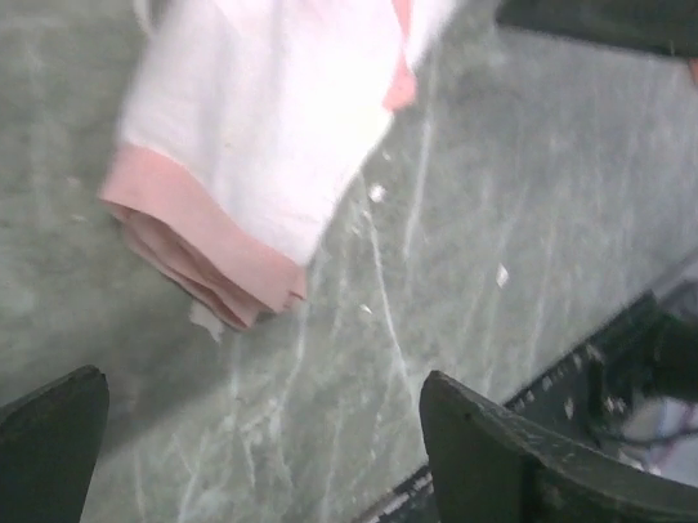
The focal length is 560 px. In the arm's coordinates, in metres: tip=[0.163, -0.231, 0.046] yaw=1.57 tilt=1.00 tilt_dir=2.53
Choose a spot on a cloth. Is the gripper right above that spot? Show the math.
Cloth: pixel (274, 83)
Going straight down, the gripper lands at: (187, 355)
Gap right in the picture ≈ 0.019 m
Gap up in the picture ≈ 0.083 m
Picture right, in the arm's axes = (cos(yaw), sin(yaw)) = (cos(1.57), sin(1.57)) = (0.001, 1.000)
Picture up, in the arm's axes = (-sin(yaw), cos(yaw)) = (-1.000, 0.001)
Move = gap right * picture right + gap up * picture up = 0.019 * (0.001, 1.000) + 0.083 * (-1.000, 0.001) = (-0.083, 0.019) m
Target = tip + move = (0.163, -0.231) + (-0.083, 0.019) = (0.080, -0.212) m
Length of the move = sqrt((-0.083)^2 + 0.019^2) = 0.085 m
Lined up (within 0.02 m)? 0.085 >= 0.02, so no
